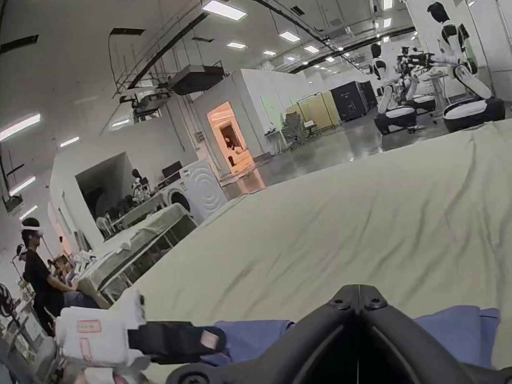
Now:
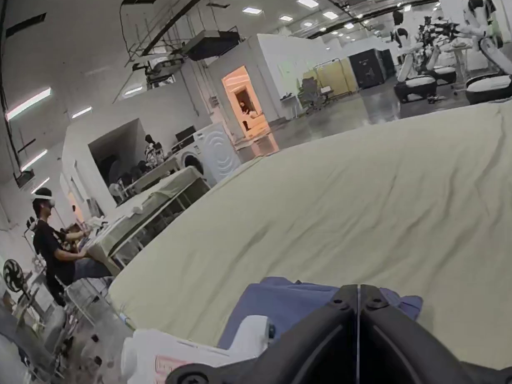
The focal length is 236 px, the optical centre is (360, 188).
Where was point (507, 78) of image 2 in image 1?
[483, 102]
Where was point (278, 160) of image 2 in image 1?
[263, 196]
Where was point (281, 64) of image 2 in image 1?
[265, 99]
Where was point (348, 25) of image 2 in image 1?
[329, 58]
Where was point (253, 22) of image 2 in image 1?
[237, 57]
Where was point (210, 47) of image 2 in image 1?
[195, 82]
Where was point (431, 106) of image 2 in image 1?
[412, 136]
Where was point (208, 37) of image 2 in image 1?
[193, 72]
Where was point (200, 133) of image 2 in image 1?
[186, 169]
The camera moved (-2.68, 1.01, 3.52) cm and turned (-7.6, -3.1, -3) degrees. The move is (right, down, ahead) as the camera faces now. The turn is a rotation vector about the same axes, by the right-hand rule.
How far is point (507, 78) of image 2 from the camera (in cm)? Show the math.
In image 1: (483, 102)
Lens distortion: too large to triangulate
Depth by eye ~ 197.7 cm
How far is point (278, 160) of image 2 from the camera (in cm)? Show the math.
In image 1: (263, 196)
Lens distortion: small
Without the rotation = (263, 196) rotated by (7.6, 3.1, 3) degrees = (278, 160)
Parallax in x = 278 - 278 = 0 px, too small to triangulate
Depth by eye ~ 117.9 cm
